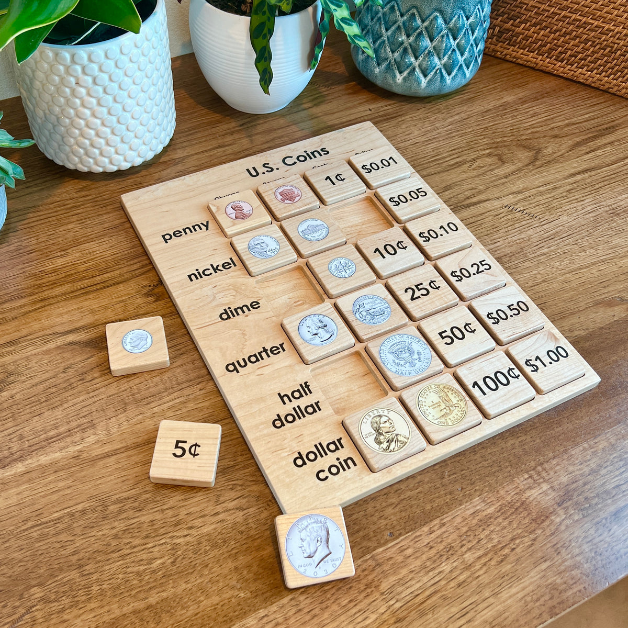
Is the width of the coin tile at (383,434) above 8 centimetres? no
So how far away from us is the wooden learning board at (348,314) in this picture? (in centimetres) 55.1
will need to grip the wooden learning board at (348,314), how wide is it
(in centimetres) 25.0
Is the width of the dime coin tile at (137,345) above 5 centimetres? no
From this vantage point, how far off is the coin tile at (383,434)? (in centimetres) 50.6
The coin tile at (383,434) from the wooden learning board at (348,314), distance? (in centimetres) 7.9
